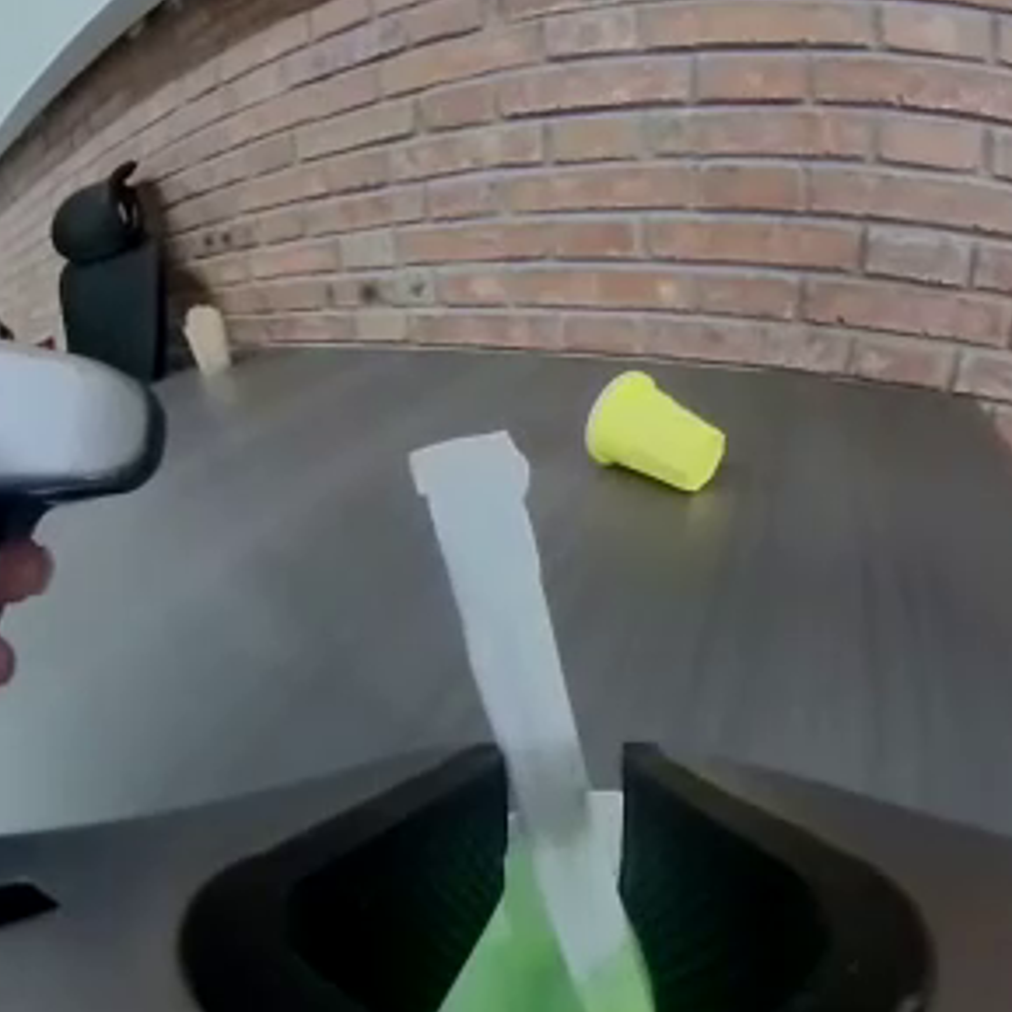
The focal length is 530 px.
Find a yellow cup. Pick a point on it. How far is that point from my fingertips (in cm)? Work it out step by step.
Where the fingertips would meet: pixel (527, 737), depth ≈ 10.7 cm
Yellow cup: pixel (635, 428), depth ≈ 35.0 cm
Forward = object depth − fingertip depth = 35.0 − 10.7 = 24.3 cm
Right of the fingertips ≈ 5.7 cm
Down from the fingertips ≈ -9.3 cm
Distance = √(forward² + right² + down²) = √(24.3² + 5.7² + (-9.3)²) = 26.6 cm
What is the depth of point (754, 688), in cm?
21.8
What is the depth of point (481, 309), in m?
0.686
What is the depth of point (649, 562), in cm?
29.9
